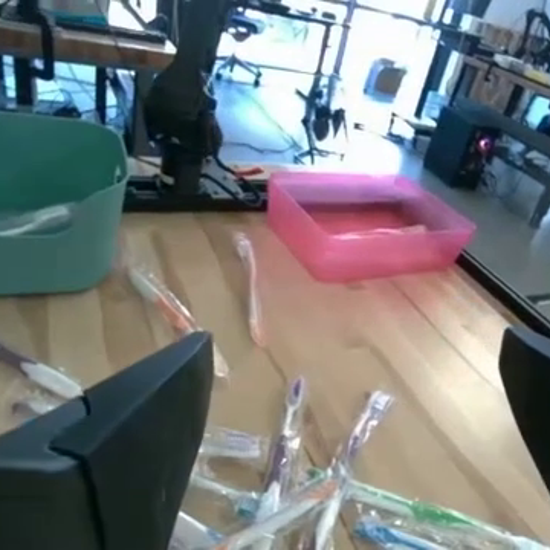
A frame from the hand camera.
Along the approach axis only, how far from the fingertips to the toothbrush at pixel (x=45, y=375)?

9 inches ahead.

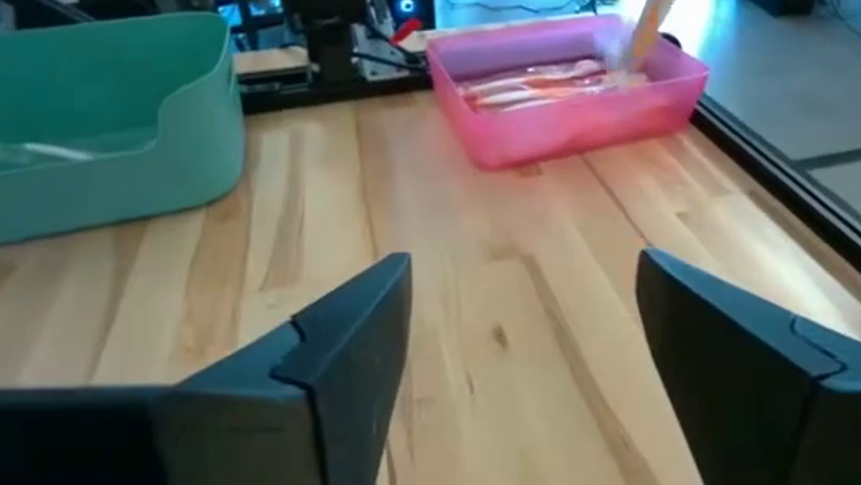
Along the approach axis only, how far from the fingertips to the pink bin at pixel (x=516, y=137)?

15 inches ahead.

